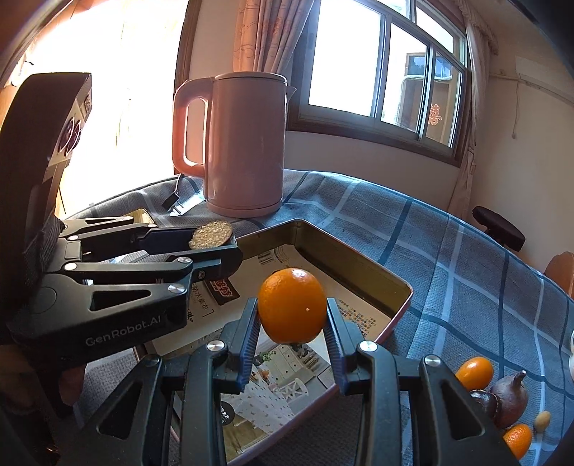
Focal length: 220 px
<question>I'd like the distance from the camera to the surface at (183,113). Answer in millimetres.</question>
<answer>261</answer>
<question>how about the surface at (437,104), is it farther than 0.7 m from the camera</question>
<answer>yes</answer>
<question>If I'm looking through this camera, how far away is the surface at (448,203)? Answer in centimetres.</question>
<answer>183.7</answer>
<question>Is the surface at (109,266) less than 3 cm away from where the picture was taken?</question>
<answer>no</answer>
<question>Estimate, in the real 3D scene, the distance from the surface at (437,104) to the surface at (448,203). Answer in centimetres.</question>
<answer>103.8</answer>
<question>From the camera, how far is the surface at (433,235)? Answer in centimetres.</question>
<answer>29.0</answer>
